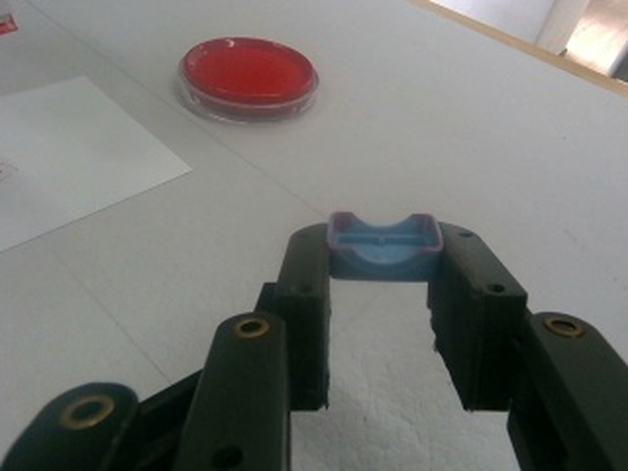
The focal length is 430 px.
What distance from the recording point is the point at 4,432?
0.396 feet

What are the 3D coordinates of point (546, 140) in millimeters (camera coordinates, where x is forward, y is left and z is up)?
(265, -150, 62)

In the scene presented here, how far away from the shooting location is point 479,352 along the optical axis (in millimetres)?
68

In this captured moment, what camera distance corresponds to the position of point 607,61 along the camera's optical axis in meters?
2.058

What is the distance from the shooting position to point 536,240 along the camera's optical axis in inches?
7.82

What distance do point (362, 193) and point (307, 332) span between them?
14.9 centimetres

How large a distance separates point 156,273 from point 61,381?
1.78 inches

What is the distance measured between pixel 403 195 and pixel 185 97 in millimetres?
135

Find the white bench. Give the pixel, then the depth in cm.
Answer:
[556,167], 24.5 cm

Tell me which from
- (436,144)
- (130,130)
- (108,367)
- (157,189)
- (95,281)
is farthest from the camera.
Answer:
(436,144)

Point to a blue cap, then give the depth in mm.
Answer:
(381, 246), 81 mm

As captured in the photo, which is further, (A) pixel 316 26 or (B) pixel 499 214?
(A) pixel 316 26

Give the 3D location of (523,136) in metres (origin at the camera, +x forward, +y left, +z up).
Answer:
(0.265, -0.135, 0.064)

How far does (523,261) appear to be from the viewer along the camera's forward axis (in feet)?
0.614

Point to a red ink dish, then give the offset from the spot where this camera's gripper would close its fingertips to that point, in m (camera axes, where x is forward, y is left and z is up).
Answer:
(248, 71), offset (0.139, 0.054, 0.102)

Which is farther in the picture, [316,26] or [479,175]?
[316,26]

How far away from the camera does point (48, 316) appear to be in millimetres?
145

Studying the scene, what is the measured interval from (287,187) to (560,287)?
0.428ft

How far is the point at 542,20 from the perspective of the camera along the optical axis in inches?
55.24

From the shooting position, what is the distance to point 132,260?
0.165 m

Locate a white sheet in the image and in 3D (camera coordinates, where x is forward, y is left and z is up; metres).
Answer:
(36, 163), at (0.194, 0.121, 0.031)
